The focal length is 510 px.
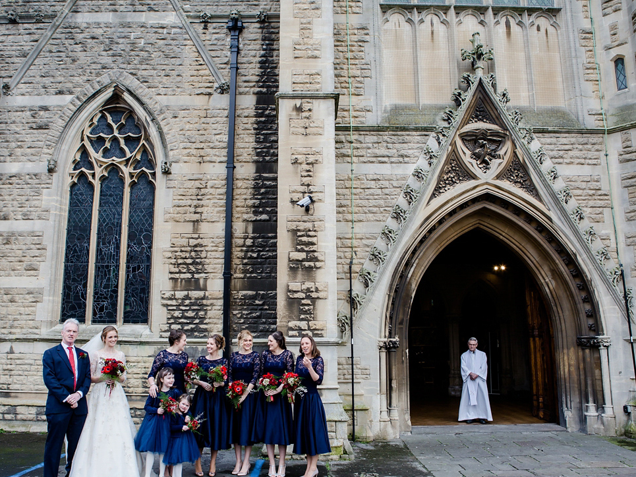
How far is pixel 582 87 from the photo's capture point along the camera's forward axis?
10047 mm

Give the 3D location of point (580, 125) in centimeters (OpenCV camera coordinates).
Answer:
(499, -215, 988)

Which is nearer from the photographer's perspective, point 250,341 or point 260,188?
point 250,341

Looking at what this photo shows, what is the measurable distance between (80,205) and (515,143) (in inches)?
324

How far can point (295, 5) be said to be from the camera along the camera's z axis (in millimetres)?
8622

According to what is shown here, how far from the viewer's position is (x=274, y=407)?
5.90 metres

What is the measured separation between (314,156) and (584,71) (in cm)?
602

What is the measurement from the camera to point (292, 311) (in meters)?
7.49

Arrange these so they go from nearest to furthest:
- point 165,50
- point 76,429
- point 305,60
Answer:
point 76,429
point 305,60
point 165,50

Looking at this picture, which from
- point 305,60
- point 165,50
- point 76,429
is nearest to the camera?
point 76,429

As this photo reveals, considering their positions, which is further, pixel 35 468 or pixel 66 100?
pixel 66 100

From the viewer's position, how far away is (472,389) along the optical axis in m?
10.1

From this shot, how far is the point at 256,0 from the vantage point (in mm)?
10235

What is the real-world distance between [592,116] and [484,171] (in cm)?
245

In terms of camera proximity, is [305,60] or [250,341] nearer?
[250,341]

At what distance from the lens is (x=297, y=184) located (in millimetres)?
7852

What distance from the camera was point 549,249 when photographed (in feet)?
31.0

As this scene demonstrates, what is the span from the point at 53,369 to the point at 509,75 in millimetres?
9358

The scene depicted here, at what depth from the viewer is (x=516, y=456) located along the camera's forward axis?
23.5ft

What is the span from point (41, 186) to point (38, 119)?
132cm

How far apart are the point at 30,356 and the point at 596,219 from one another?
10.4 metres

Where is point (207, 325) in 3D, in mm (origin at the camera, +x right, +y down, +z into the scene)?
(-1923, 1525, 8898)

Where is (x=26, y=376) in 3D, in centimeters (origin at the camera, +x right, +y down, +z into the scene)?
(-511, 242, 887)
